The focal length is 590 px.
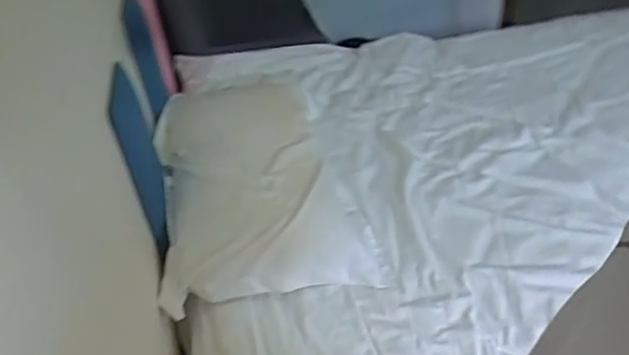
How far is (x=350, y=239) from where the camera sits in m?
1.24

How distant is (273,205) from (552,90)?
38.72 inches

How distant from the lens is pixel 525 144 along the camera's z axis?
4.814 feet

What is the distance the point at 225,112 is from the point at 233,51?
0.49 metres

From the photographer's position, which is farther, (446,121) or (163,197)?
(446,121)

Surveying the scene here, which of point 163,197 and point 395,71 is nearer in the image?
point 163,197

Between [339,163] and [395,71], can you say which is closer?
[339,163]

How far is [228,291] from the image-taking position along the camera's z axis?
44.15 inches

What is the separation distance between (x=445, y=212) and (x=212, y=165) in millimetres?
513

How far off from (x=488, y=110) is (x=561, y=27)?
2.183ft

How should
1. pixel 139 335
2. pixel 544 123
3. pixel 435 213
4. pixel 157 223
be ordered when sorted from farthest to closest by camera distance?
pixel 544 123, pixel 435 213, pixel 157 223, pixel 139 335

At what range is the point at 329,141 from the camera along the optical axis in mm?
1444

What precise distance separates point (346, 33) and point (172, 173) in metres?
1.41

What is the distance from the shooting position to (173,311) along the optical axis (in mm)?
1089

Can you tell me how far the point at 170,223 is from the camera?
1159 mm

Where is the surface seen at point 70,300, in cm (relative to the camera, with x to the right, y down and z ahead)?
(-38.2, 19.3, 92.4)

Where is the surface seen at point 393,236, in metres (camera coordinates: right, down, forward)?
(0.173, 0.129, 1.294)

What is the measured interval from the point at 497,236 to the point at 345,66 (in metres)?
0.78

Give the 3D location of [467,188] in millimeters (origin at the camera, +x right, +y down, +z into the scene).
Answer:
(354, 26, 1359)

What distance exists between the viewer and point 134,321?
1.02 metres

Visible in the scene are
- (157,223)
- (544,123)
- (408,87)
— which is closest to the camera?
(157,223)

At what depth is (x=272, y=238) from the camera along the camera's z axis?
1178 mm

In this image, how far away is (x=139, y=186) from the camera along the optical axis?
1075mm
